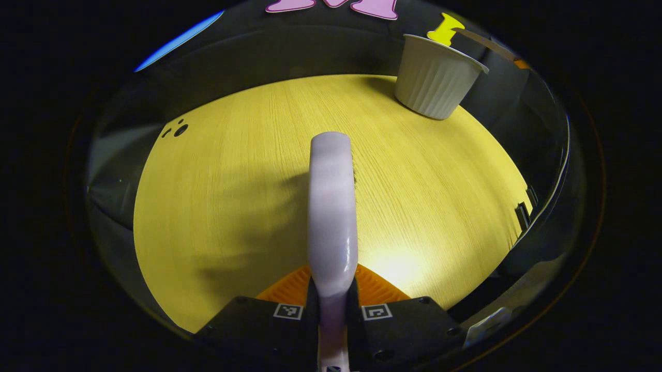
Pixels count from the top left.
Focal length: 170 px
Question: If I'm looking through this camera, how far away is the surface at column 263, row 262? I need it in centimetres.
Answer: I'd say 16.9 cm.

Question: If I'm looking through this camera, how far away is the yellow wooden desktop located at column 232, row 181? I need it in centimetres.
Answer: I'd say 21.8 cm.

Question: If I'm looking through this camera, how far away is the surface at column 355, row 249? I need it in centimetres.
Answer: I'd say 10.6 cm.

